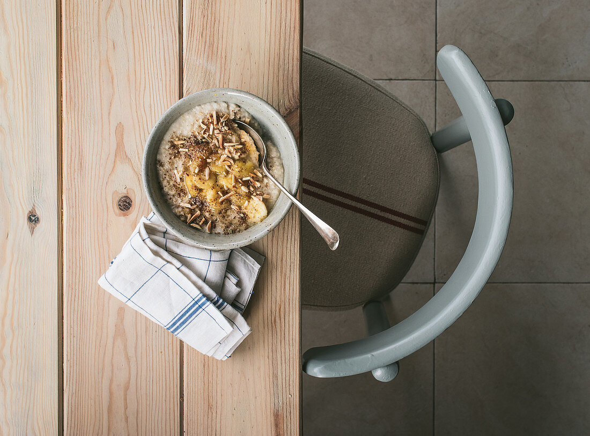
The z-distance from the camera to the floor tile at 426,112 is 1211 millimetres.
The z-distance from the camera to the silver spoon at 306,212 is 560 millimetres.
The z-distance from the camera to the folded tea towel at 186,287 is 592 millimetres.
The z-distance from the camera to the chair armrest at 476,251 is 640 millimetres.
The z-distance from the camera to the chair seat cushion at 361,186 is 836 millimetres.
